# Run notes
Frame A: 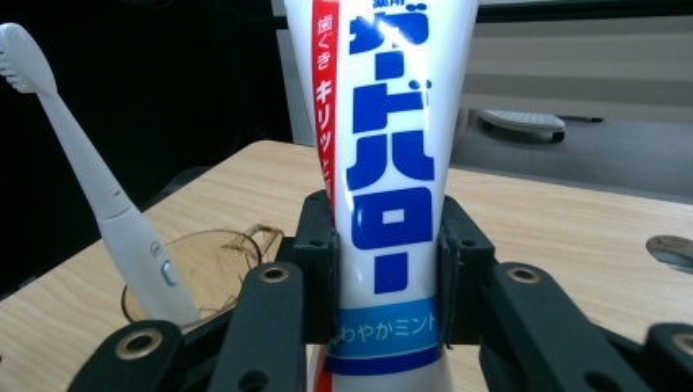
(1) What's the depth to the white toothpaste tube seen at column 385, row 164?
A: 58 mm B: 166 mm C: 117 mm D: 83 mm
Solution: D
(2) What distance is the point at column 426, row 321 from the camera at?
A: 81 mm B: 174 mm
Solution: A
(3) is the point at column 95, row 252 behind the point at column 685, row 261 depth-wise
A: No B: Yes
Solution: B
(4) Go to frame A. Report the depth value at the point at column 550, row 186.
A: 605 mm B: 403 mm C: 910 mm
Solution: B
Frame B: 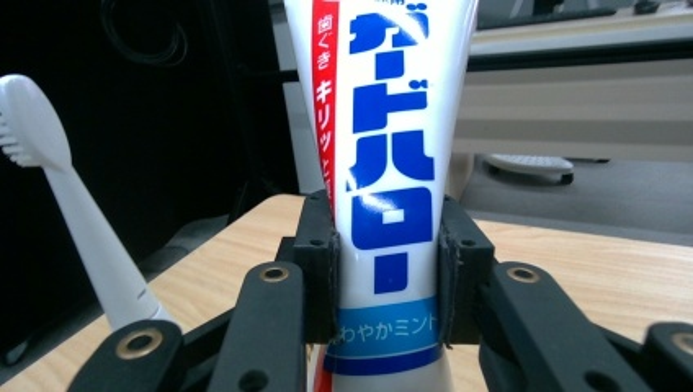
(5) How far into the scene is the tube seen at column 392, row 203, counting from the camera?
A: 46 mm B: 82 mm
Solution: B
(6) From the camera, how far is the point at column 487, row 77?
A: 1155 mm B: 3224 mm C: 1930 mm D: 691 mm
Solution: A
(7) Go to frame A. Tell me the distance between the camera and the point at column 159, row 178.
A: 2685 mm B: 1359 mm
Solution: B
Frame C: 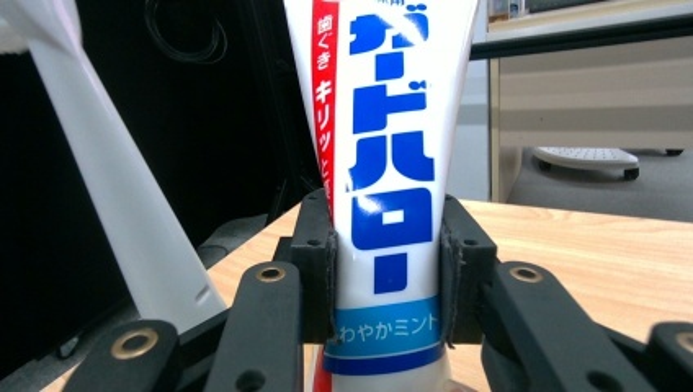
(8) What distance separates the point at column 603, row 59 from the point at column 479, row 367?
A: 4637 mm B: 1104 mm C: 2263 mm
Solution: B
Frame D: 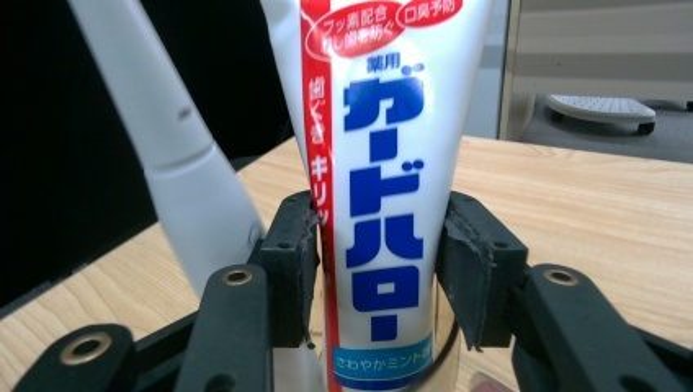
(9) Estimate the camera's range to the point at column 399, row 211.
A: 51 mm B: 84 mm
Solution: B
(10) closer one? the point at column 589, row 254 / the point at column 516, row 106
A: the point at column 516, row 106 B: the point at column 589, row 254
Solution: B
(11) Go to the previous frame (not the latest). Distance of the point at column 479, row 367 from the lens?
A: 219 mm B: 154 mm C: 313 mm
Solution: A
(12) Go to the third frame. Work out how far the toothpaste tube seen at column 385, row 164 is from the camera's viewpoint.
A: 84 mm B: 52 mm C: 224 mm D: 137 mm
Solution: A
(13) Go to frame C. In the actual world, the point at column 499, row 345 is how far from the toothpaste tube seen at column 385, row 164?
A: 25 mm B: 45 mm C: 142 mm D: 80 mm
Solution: B
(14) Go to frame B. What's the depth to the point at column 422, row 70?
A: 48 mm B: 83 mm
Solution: B
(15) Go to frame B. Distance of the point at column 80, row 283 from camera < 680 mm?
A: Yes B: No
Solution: B
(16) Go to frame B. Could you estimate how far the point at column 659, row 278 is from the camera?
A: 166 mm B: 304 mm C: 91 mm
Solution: B
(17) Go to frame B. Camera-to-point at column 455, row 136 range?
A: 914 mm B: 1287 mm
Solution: B
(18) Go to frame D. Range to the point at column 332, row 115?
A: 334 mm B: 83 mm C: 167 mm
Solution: B
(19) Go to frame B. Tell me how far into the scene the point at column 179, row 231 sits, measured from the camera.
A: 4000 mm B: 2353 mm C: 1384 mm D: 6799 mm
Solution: C
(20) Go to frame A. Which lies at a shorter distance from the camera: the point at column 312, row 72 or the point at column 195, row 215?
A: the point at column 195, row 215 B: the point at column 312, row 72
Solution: B
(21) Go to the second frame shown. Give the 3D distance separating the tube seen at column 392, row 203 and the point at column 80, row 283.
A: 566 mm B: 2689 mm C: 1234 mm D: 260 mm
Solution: C
